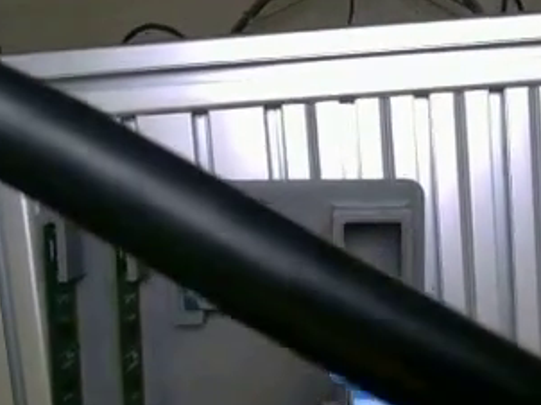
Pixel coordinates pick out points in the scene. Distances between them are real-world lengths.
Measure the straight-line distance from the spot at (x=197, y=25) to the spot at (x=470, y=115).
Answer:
90.9 cm
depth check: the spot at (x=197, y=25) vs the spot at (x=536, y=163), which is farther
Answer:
the spot at (x=197, y=25)
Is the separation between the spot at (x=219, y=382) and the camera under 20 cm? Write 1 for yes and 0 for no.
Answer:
0
